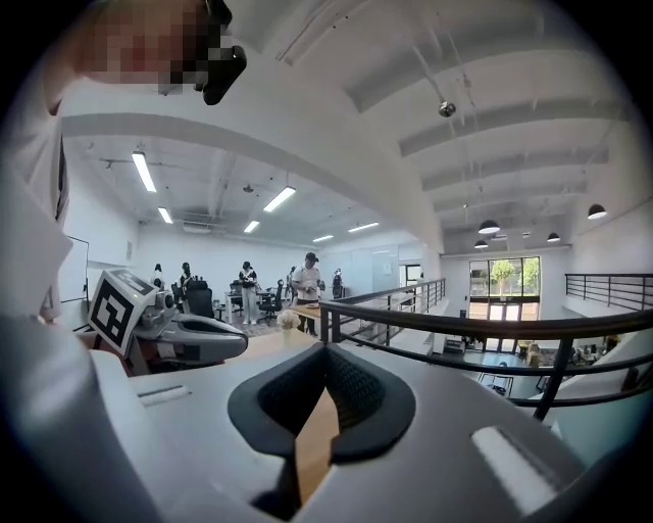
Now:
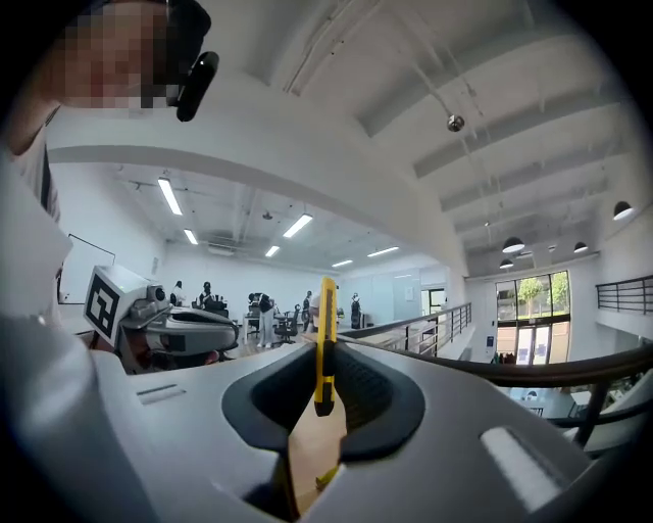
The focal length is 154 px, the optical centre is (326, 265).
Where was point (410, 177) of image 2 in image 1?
[395, 155]
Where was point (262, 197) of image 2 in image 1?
[243, 169]
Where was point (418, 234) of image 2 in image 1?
[400, 211]
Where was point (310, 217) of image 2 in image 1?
[293, 189]
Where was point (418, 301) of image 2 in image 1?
[396, 275]
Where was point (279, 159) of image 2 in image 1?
[271, 128]
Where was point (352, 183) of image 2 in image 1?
[342, 156]
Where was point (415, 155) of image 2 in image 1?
[402, 134]
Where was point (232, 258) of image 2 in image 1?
[208, 236]
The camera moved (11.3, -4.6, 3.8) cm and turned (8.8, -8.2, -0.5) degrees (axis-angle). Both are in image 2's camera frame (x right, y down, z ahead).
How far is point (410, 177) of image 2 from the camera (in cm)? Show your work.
Match in image 1: (395, 155)
Lens distortion: too large to triangulate
Depth: about 253.6 cm
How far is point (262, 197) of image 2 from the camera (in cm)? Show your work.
Match in image 1: (243, 169)
Lens distortion: too large to triangulate
Depth: about 343.6 cm
